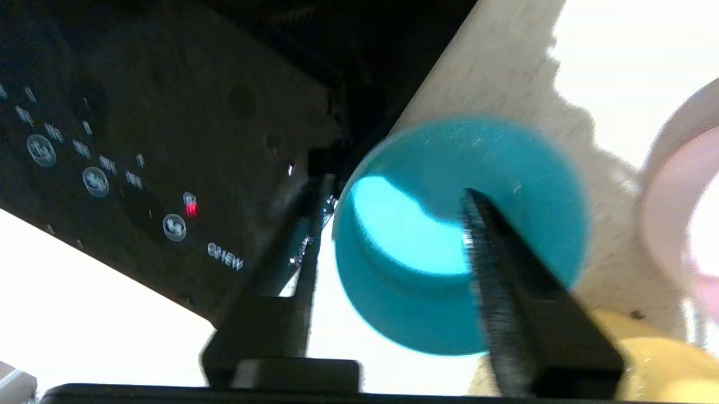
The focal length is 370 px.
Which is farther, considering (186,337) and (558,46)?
(186,337)

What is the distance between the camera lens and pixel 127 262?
20.4 cm

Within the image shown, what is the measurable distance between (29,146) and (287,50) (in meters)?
0.144

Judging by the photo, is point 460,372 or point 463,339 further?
point 460,372

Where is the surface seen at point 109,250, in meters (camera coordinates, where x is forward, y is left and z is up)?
(0.202, 0.142, -0.026)

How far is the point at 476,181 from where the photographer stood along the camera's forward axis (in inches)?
7.32

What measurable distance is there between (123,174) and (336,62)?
4.96 inches

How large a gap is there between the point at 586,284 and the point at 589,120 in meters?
0.093

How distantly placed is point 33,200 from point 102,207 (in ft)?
0.118

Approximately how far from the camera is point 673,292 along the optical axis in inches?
8.26

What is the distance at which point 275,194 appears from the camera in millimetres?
197

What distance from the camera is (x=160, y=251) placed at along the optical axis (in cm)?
20.4

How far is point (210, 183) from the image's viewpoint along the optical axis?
195 millimetres

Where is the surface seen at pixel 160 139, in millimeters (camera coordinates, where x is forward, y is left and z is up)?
(188, 104, 34)

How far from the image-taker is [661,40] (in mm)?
169

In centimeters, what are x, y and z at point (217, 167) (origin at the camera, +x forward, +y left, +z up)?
(19.2, 7.7, 2.0)

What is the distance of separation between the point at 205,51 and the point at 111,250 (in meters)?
0.122

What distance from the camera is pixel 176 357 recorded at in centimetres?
21.8

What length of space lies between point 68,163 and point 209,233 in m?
0.080

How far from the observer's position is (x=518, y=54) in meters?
0.167
